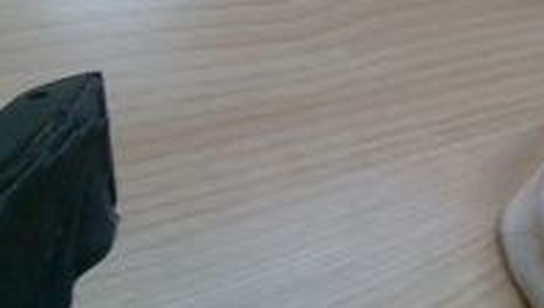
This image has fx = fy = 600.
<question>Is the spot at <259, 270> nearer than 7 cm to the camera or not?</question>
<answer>No</answer>
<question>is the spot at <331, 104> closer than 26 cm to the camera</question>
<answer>Yes</answer>
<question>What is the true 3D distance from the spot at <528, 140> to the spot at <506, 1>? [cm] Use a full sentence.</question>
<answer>The Euclidean distance from the spot at <528, 140> to the spot at <506, 1> measures 8.5 cm.</answer>
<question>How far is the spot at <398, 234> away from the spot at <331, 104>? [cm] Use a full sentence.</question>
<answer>As the crow flies, the spot at <398, 234> to the spot at <331, 104> is 4.7 cm.</answer>
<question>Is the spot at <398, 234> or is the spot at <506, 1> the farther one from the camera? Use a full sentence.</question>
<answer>Seen from the camera, of the spot at <398, 234> and the spot at <506, 1> the further one is the spot at <506, 1>.</answer>
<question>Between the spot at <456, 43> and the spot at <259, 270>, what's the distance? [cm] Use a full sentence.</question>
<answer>The straight-line distance between the spot at <456, 43> and the spot at <259, 270> is 12.9 cm.</answer>
